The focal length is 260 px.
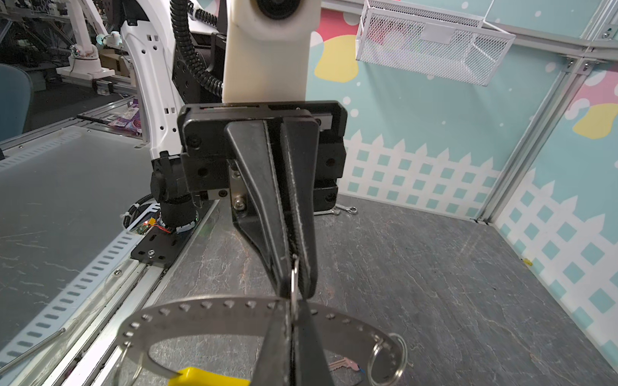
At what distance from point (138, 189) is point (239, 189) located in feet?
1.75

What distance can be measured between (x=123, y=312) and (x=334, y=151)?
0.37 metres

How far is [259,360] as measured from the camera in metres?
0.07

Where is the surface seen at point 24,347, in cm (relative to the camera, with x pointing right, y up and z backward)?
(-33.6, -17.0, -29.1)

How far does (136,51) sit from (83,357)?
0.39 m

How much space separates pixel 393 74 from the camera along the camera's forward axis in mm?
626

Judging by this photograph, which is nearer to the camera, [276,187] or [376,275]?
[276,187]

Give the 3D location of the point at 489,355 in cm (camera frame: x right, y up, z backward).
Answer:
(26.9, -22.5, -41.9)

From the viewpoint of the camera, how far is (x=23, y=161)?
546mm

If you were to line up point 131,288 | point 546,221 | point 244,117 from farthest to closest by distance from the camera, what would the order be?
1. point 546,221
2. point 131,288
3. point 244,117

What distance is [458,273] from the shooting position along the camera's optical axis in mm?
549

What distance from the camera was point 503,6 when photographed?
551 mm

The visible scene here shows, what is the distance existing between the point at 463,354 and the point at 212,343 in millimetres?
361

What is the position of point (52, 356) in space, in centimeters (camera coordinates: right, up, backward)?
(-30.1, -17.9, -29.2)

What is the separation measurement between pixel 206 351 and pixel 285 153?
1.045 feet

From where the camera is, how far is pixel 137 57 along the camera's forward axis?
0.35m

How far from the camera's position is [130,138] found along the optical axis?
2.390 feet

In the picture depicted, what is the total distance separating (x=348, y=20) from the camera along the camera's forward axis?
575 millimetres

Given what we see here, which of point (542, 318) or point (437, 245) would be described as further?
point (437, 245)

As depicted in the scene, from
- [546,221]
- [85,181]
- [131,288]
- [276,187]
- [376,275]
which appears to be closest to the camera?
[276,187]

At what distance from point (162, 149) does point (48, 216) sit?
275mm

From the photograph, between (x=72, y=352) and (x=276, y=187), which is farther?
(x=72, y=352)

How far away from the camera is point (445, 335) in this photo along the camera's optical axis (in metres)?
0.43
